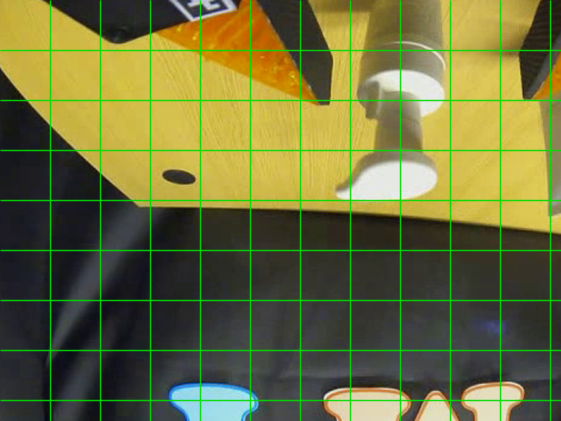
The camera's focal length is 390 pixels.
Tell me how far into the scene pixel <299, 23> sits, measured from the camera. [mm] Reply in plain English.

Close to 123 mm.

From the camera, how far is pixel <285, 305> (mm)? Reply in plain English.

678 mm.

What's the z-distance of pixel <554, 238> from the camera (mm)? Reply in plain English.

663 mm, roughly.

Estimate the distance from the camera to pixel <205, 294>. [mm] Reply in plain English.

708 mm, roughly.

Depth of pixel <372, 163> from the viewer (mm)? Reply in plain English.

163 mm, roughly.

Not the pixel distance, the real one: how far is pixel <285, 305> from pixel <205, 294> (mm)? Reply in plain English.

Close to 157 mm.

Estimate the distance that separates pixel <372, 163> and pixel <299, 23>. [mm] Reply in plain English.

Roughly 75 mm.

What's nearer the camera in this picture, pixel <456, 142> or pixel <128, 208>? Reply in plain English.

Pixel <456, 142> is nearer.

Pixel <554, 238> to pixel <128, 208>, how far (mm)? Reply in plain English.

I'd say 925 mm.

